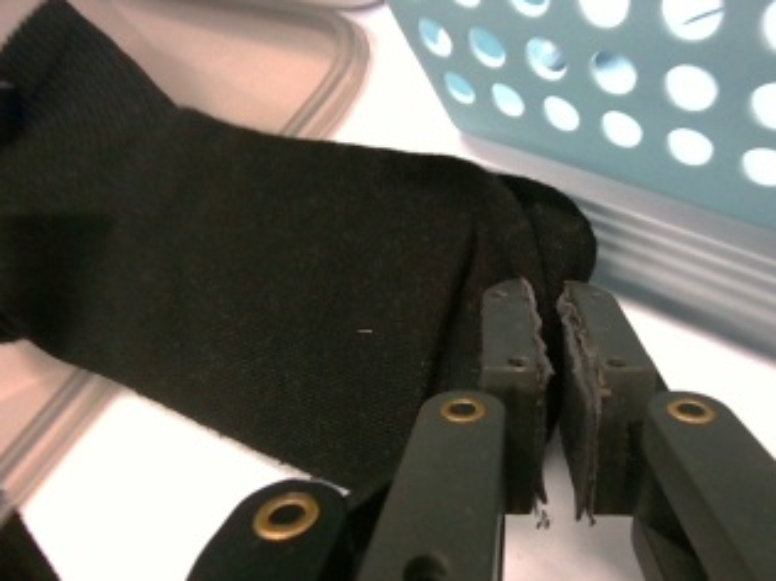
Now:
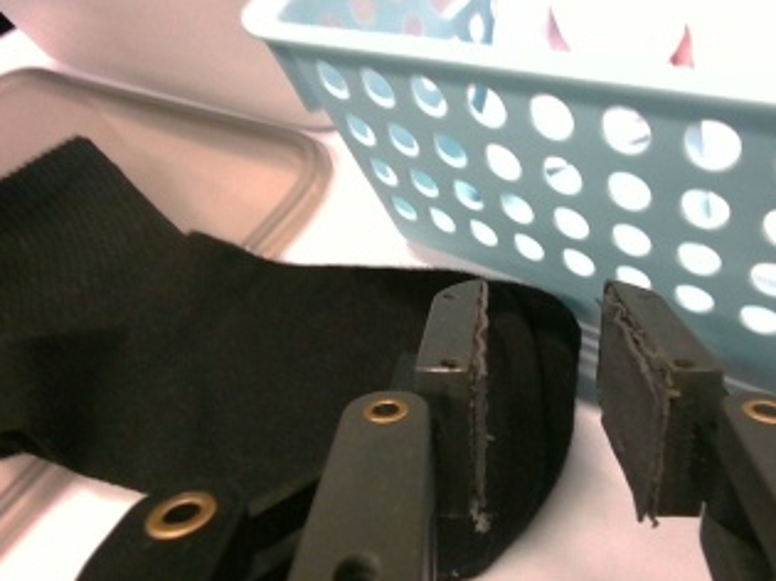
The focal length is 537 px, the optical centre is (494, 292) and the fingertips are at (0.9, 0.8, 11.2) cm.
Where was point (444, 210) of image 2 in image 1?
[511, 85]
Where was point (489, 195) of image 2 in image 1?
[572, 56]
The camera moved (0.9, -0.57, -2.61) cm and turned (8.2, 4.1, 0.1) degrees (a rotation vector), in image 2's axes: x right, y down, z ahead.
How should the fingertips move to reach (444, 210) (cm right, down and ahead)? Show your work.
Match in image 1: (511, 85)
Lens distortion: small
Without the rotation = (511, 85) rotated by (-8.2, -4.1, -0.1) degrees = (472, 169)
Shift in y = 169 - 210 = -41 px
Pixels from centre = 169 - 292 = -123 px
Depth = (focal length * move down - pixels from centre * move ahead) / shift = (537 * (-0.57) - (-123) * (-2.61)) / (-41) = (-306.09 - 321.03) / (-41) = -627.12 / (-41) = 15.3 cm
Right of the camera = (x - centre x) * depth / focal length = (444 - 494) * 15.3 / 537 = -1.4 cm
Down from the camera = (y - centre y) * depth / focal length = (210 - 292) * 15.3 / 537 = -2.3 cm
From the fingertips = (right, down, depth) - fingertips = (-1.4, -2.3, 15.3) - (0.9, 0.8, 11.2) = (-2.3, -3.1, 4.1) cm
Between the fingers? no
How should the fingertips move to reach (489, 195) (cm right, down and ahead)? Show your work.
Match in image 1: (572, 56)
Lens distortion: small
Without the rotation = (572, 56) rotated by (-8.2, -4.1, -0.1) degrees = (530, 144)
Shift in y = 144 - 195 = -51 px
Pixels from centre = 144 - 292 = -148 px
Depth = (focal length * move down - pixels from centre * move ahead) / shift = (537 * (-0.57) - (-148) * (-2.61)) / (-51) = (-306.09 - 386.28) / (-51) = -692.37 / (-51) = 13.6 cm
Right of the camera = (x - centre x) * depth / focal length = (489 - 494) * 13.6 / 537 = -0.1 cm
Down from the camera = (y - centre y) * depth / focal length = (195 - 292) * 13.6 / 537 = -2.5 cm
From the fingertips = (right, down, depth) - fingertips = (-0.1, -2.5, 13.6) - (0.9, 0.8, 11.2) = (-1.0, -3.3, 2.4) cm
Between the fingers? no
